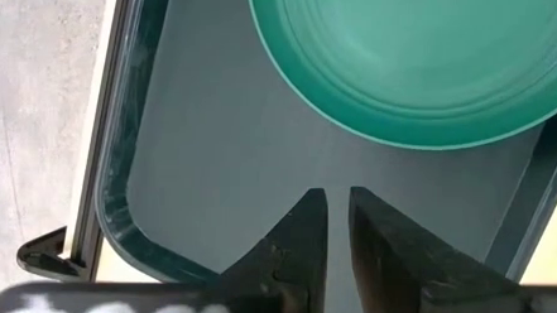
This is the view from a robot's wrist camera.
| pixel 238,249 compared to pixel 39,192, nearer | Pixel 238,249. |
| pixel 77,64 compared to pixel 393,0, nearer | Pixel 393,0. |
| pixel 13,0 compared to pixel 514,206, nearer | Pixel 514,206. |
| pixel 507,172 depth estimate | 28.7 centimeters. |
| pixel 39,192 / pixel 507,172 distance | 170.3 centimeters. |
| est. distance pixel 13,0 to pixel 393,0 | 162.6 centimeters. |
